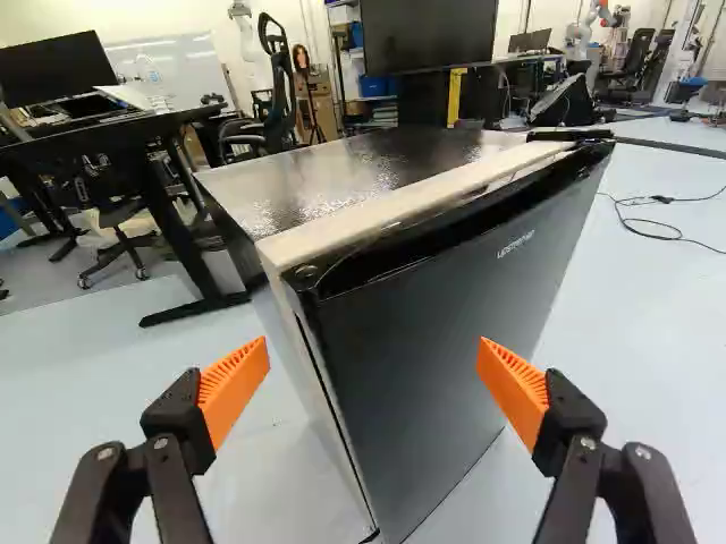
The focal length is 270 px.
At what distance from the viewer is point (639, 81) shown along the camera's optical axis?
228.28 inches

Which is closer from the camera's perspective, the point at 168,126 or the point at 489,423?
the point at 489,423

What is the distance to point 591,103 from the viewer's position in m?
4.041

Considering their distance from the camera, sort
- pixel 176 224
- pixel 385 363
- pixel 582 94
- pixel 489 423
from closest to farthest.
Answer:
pixel 385 363 < pixel 489 423 < pixel 176 224 < pixel 582 94

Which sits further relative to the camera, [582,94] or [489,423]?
[582,94]

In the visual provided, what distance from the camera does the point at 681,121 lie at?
399.5 centimetres

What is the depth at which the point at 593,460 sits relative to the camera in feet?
0.319

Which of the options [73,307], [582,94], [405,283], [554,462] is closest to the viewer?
[554,462]

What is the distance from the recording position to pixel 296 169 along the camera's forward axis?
0.370m

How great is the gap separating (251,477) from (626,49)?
30.697 ft

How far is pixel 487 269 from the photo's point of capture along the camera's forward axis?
27.4 cm

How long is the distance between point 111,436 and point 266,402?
1.765 ft

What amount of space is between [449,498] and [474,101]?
4775mm

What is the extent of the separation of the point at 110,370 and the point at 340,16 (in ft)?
15.803

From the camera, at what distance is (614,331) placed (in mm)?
1067

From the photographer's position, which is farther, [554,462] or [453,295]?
[453,295]

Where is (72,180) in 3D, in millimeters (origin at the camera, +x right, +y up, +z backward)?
(-1522, 517, -1312)

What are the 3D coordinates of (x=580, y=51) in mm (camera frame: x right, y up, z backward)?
(3226, 3646, -4114)

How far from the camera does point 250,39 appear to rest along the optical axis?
2.411 meters

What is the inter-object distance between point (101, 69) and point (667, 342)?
10.503 feet

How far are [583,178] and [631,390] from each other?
3.063 feet

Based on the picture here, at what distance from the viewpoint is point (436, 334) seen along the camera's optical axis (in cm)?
27.2

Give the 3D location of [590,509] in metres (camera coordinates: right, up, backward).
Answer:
(0.067, -0.070, -0.081)
